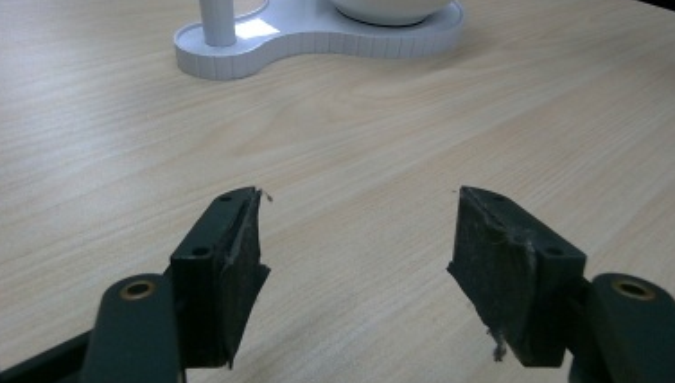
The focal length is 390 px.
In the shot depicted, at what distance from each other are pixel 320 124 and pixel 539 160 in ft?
0.38

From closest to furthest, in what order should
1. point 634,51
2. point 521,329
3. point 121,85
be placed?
1. point 521,329
2. point 121,85
3. point 634,51

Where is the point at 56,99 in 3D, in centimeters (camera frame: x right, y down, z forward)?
(-15.0, -4.9, 20.2)

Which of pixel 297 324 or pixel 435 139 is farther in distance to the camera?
pixel 435 139

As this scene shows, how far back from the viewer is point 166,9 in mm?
304

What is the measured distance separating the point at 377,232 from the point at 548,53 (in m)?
0.25

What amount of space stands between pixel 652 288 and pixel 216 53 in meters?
0.23

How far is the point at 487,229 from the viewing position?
0.09m

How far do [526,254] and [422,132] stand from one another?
5.89 inches

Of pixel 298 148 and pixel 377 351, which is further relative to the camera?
pixel 298 148

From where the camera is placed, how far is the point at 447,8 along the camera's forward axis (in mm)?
324

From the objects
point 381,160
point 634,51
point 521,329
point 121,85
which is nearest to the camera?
point 521,329

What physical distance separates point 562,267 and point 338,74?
8.21 inches

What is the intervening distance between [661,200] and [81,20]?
14.77 inches

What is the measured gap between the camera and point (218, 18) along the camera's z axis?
0.23 meters

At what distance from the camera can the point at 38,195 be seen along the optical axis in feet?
0.50

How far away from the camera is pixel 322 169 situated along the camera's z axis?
0.18 metres

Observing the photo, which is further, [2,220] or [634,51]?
[634,51]

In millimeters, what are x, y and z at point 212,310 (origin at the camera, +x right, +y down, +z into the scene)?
(-22, 21, 69)

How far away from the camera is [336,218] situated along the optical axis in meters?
0.16

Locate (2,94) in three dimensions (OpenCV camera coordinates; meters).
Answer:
(-0.178, -0.052, 0.200)

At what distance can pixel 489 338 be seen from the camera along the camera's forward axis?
0.13 metres

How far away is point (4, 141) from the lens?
17.5cm
